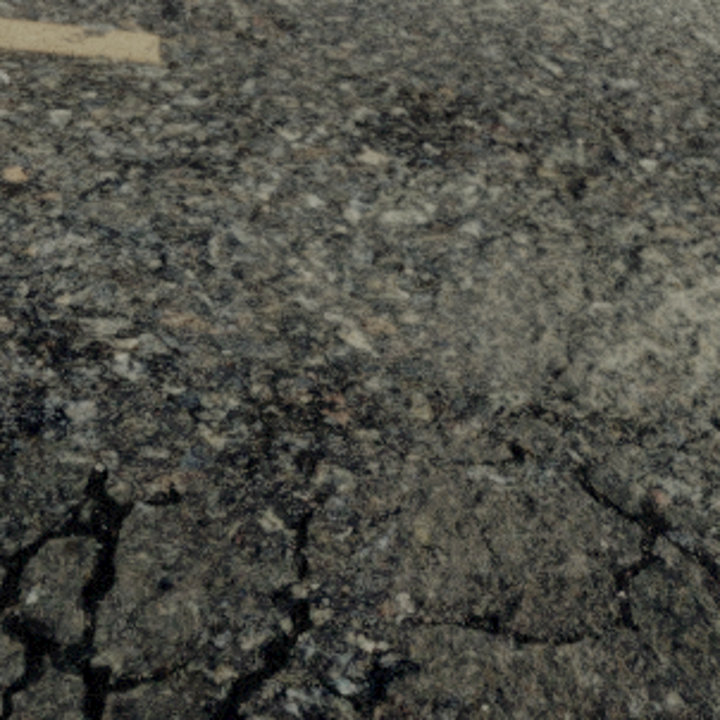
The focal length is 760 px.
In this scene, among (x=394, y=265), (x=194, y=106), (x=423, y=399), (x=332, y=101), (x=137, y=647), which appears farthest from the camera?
(x=332, y=101)

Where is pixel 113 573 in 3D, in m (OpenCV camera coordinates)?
(-0.51, 0.44, 1.49)

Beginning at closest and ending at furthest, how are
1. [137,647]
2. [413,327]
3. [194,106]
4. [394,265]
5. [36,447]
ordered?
[137,647] → [36,447] → [413,327] → [394,265] → [194,106]

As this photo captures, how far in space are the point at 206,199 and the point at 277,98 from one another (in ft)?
1.93

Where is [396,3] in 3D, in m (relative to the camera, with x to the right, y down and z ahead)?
(0.12, -1.40, 3.29)

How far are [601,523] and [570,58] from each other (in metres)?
2.13

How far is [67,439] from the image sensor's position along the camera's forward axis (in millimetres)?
1650

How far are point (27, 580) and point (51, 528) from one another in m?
0.12

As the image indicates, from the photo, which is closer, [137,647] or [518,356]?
[137,647]

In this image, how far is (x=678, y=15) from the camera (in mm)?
3793

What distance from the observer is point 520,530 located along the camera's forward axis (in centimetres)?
180

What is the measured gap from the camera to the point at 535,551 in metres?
1.77

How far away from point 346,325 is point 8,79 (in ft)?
4.47

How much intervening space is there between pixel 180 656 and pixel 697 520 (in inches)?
51.3

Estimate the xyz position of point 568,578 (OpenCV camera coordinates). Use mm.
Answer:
(467, 507, 1754)

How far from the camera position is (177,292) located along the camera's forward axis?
2003 mm

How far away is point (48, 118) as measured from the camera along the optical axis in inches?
91.7

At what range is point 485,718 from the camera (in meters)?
1.50

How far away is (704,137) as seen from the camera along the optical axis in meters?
3.12

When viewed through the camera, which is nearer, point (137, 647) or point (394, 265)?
point (137, 647)

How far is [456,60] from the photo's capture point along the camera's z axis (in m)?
3.08

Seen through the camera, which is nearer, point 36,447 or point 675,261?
point 36,447

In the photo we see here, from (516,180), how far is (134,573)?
183cm
